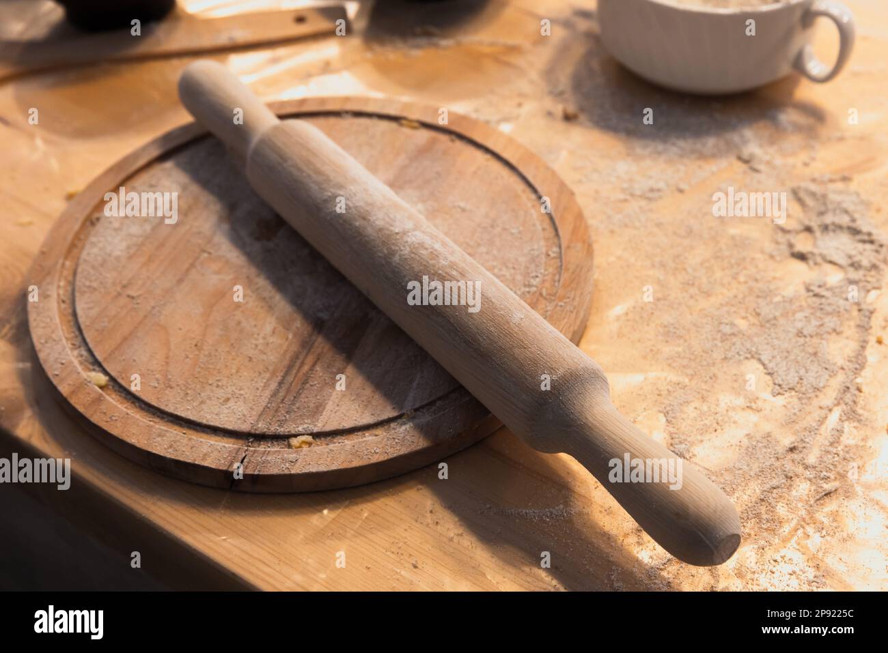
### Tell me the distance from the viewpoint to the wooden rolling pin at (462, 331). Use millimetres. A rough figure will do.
634

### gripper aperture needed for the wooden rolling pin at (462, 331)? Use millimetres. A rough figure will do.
48

